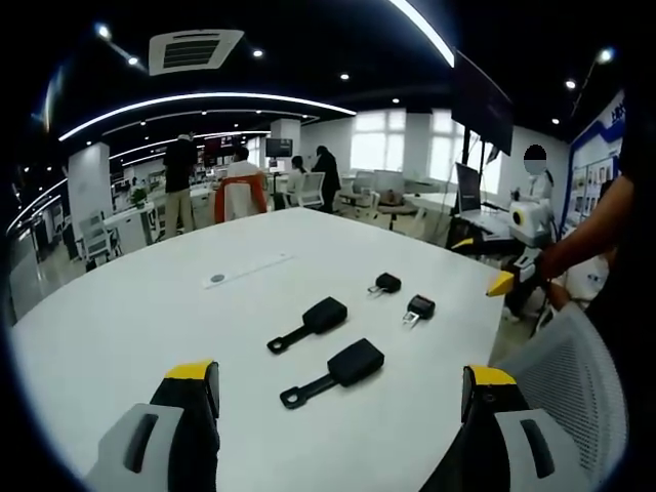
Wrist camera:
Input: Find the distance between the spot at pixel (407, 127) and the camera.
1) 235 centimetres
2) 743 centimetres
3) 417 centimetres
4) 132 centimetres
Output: 3
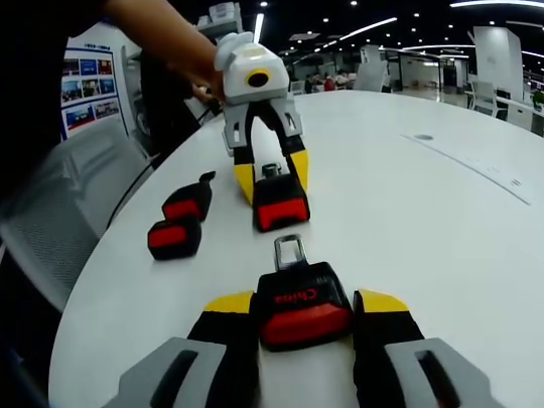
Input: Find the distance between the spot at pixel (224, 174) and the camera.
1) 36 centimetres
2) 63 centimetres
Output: 1
